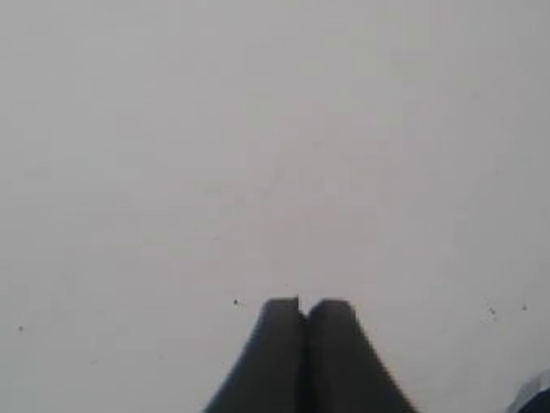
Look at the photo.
A string stretched from the surface at (211, 61) to the surface at (418, 126) would measure 114 millimeters.
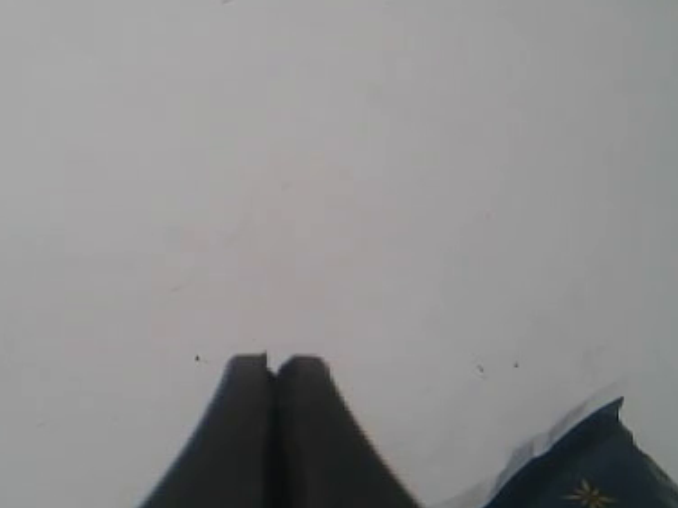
A string stretched from the surface at (610, 152) to the surface at (338, 381) would measure 245 millimeters.
